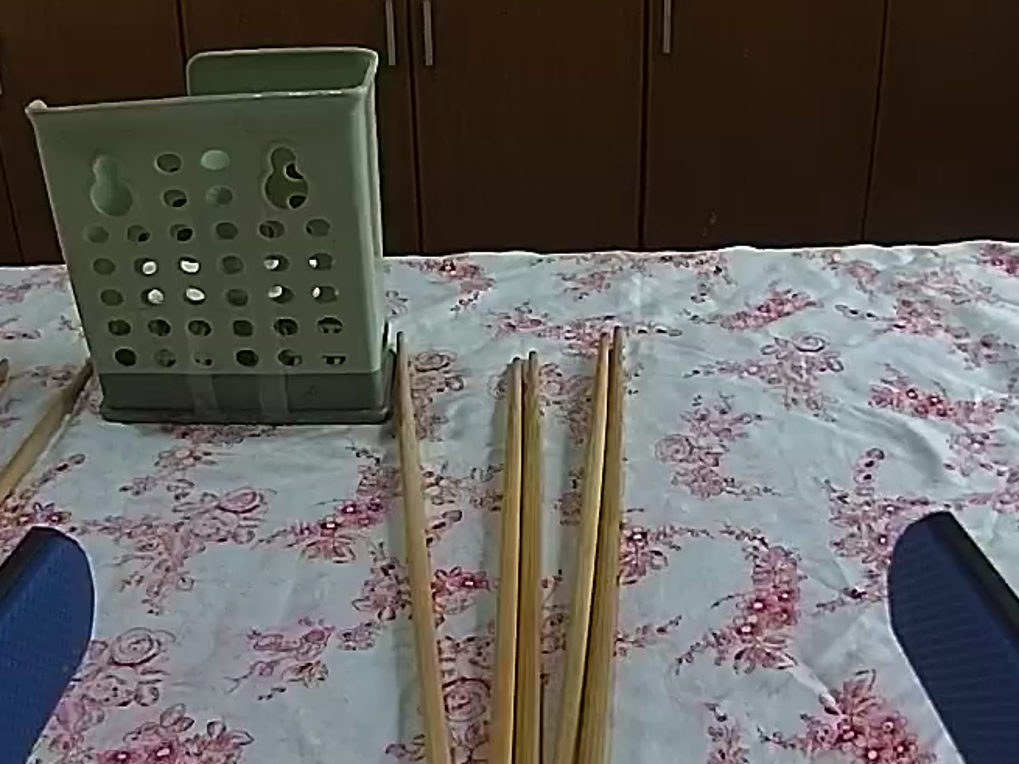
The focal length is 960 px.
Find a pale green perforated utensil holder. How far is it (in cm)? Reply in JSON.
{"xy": [223, 217], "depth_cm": 34.3}
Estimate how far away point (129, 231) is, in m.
0.346
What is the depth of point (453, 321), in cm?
45.7
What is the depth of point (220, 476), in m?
0.350
